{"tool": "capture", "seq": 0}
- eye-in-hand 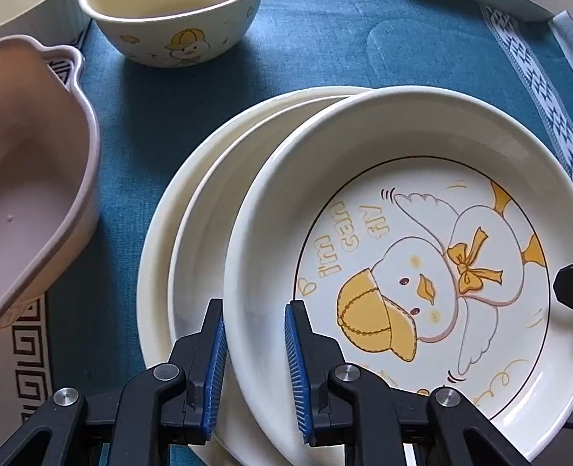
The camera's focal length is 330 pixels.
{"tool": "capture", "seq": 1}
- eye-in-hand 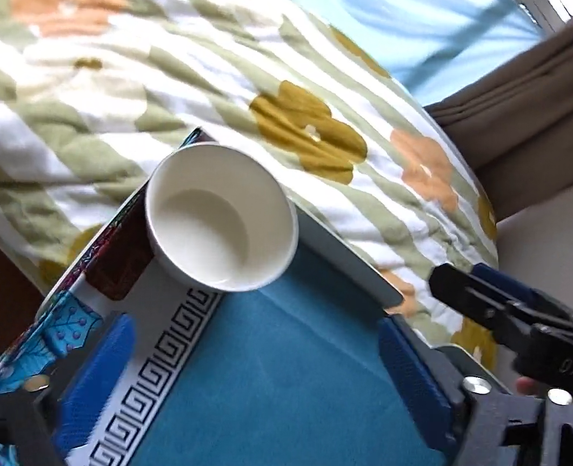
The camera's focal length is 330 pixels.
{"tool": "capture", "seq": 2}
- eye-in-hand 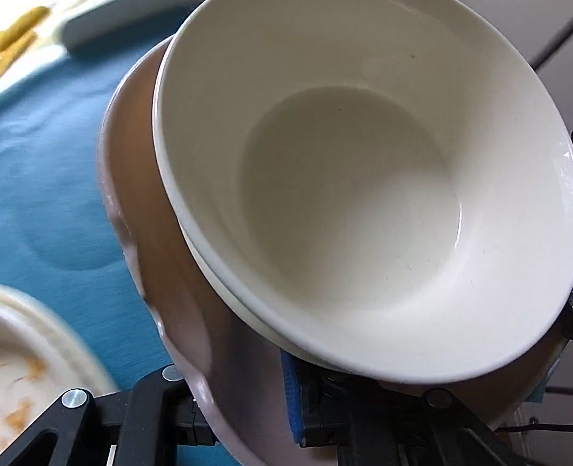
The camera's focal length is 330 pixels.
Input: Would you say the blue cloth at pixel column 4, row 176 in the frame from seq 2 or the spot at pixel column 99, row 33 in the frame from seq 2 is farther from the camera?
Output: spot at pixel column 99, row 33 in the frame from seq 2
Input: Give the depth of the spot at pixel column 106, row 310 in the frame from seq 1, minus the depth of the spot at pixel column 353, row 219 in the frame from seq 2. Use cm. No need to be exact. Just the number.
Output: 10
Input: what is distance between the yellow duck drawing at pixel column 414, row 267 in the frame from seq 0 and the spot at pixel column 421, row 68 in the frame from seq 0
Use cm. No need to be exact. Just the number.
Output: 16
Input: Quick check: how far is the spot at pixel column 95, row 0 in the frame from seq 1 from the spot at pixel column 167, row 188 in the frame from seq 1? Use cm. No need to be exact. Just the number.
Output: 60
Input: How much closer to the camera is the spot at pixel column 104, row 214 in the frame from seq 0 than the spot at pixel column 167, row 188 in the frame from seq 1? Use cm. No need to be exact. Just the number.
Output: 8
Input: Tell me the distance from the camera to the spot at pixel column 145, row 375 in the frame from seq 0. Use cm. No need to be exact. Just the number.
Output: 7
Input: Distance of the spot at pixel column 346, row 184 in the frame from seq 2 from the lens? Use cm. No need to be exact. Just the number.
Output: 11
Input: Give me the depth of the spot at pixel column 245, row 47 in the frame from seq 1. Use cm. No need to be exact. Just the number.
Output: 66
